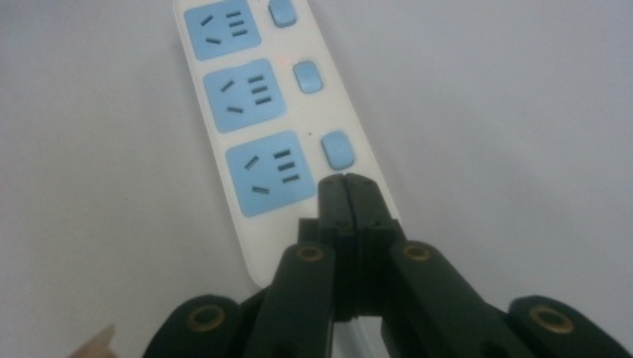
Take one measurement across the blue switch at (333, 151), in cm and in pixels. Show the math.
True size ≈ 1.2 cm
Endpoints: (325, 155), (349, 146)
Size in pixels = √((349 - 325)² + (155 - 146)²) = 26 px
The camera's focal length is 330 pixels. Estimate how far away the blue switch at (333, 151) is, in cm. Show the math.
Depth = focal length · true size / size in pixels = 330 · 1.2 / 26 = 15.2 cm
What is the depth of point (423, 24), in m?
0.21
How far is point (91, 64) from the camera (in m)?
0.19
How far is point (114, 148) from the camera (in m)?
0.18
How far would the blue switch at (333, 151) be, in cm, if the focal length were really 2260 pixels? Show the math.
Depth = focal length · true size / size in pixels = 2260 · 1.2 / 26 = 104.3 cm
